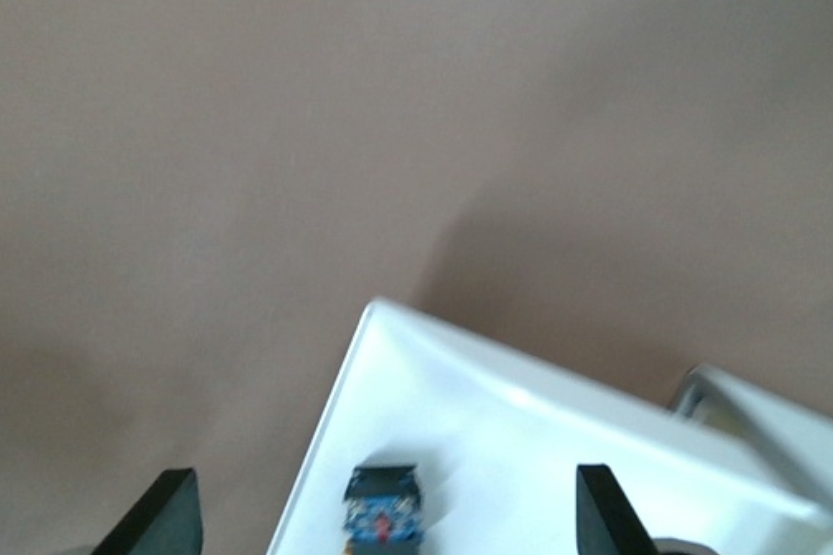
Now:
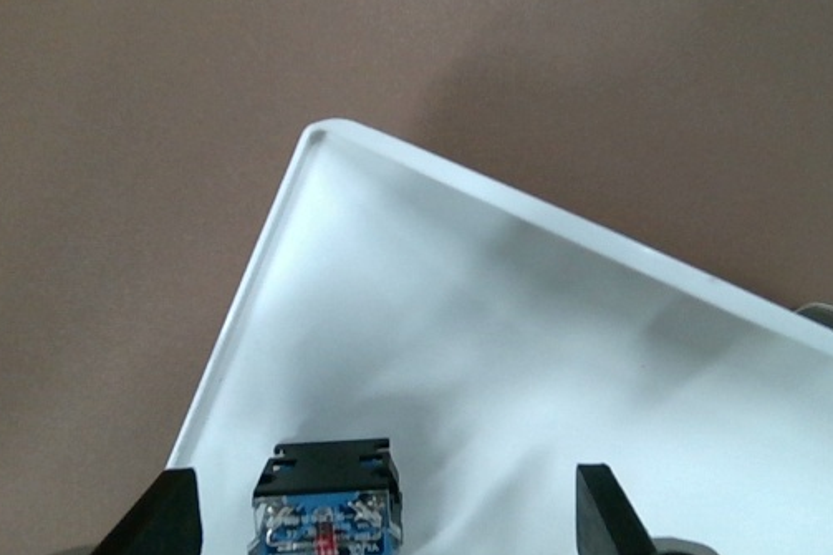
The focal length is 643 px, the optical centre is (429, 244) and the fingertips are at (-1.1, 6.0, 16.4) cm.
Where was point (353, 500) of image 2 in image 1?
[396, 499]
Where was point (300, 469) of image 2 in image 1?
[368, 483]
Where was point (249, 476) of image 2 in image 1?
[339, 483]
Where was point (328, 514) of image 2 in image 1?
[383, 507]
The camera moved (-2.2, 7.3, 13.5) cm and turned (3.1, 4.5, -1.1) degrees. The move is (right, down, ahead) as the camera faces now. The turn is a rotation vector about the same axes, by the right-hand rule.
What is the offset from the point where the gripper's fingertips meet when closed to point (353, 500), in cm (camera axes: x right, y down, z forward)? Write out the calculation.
Match in image 1: (396, 499)
Lens distortion: small
Without the rotation = (396, 499) rotated by (-3.1, -4.5, 1.1) degrees = (338, 541)
Shift in y = 541 − 500 = 41 px
Pixels from centre = 541 − 244 = 297 px
Depth = (focal length × move down − pixels from centre × move ahead) ÷ shift = (643 × 7.3 − 297 × 13.5) ÷ 41 = (4693.9 − 4009.5) ÷ 41 = 684.4 ÷ 41 = 16.7 cm
Right of the camera = (x − centre x) × depth ÷ focal length = (353 − 429) × 16.7 ÷ 643 = -2.0 cm
Down from the camera = (y − centre y) × depth ÷ focal length = (500 − 244) × 16.7 ÷ 643 = 6.6 cm
Offset = (right, down, depth) − fingertips = (-2.0, 6.6, 16.7) − (-1.1, 6.0, 16.4) = (-0.9, 0.6, 0.3) cm
Is that point where the fingertips would close? yes
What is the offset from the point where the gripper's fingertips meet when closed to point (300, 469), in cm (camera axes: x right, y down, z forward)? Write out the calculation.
Match in image 1: (368, 483)
Lens distortion: small
Without the rotation = (368, 483) rotated by (-3.1, -4.5, 1.1) degrees = (310, 525)
Shift in y = 525 − 469 = 56 px
Pixels from centre = 525 − 244 = 281 px
Depth = (focal length × move down − pixels from centre × move ahead) ÷ shift = (643 × 7.3 − 281 × 13.5) ÷ 56 = (4693.9 − 3793.5) ÷ 56 = 900.4 ÷ 56 = 16.1 cm
Right of the camera = (x − centre x) × depth ÷ focal length = (300 − 429) × 16.1 ÷ 643 = -3.2 cm
Down from the camera = (y − centre y) × depth ÷ focal length = (469 − 244) × 16.1 ÷ 643 = 5.6 cm
Offset = (right, down, depth) − fingertips = (-3.2, 5.6, 16.1) − (-1.1, 6.0, 16.4) = (-2.1, -0.4, -0.3) cm
Is that point where the fingertips would close? maybe
